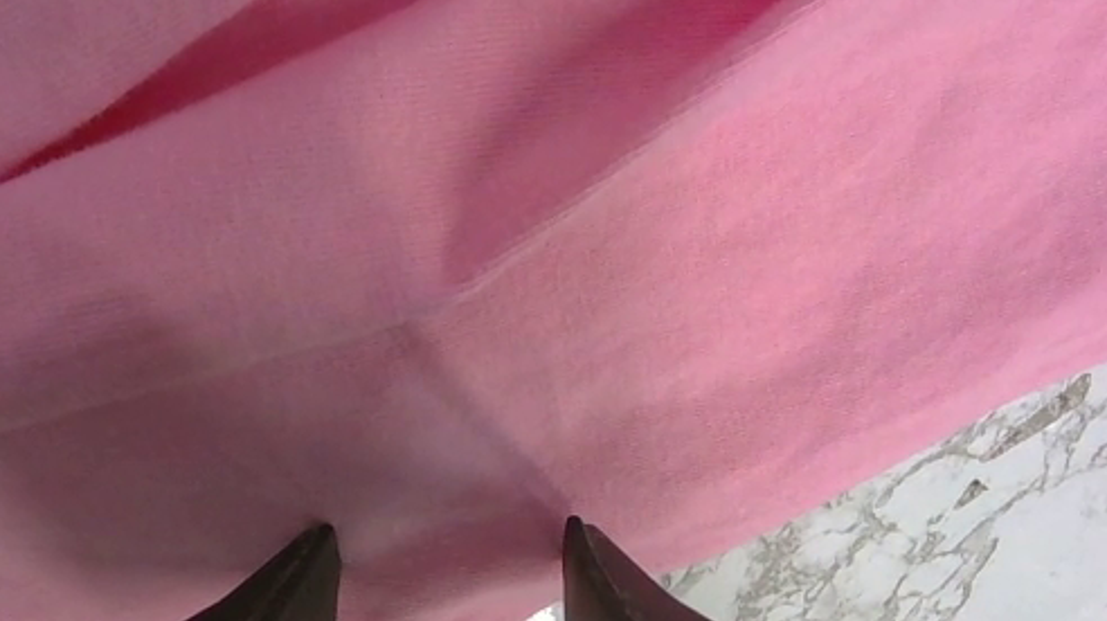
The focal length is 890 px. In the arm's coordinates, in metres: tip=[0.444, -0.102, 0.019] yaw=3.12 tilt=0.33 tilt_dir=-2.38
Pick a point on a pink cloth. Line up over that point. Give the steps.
Pink cloth: pixel (174, 226)
Where the gripper would land: (442, 536)
Offset right in the image ≈ -0.032 m
Offset up in the image ≈ 0.061 m
Image right, in the arm's axes = (cos(yaw), sin(yaw)) = (cos(3.12), sin(3.12)) = (-1.000, 0.022)
Image up, in the arm's axes = (-sin(yaw), cos(yaw)) = (-0.022, -1.000)
Move = offset right · image right + offset up · image up = -0.032 · (-1.000, 0.022) + 0.061 · (-0.022, -1.000) = (0.031, -0.062) m
Goal = tip + move = (0.444, -0.102) + (0.031, -0.062) = (0.475, -0.164) m
Length of the move = √(0.031² + (-0.062)²) = 0.069 m
Lined up to begin with (within 0.02 m)? 0.069 ≥ 0.02, so no
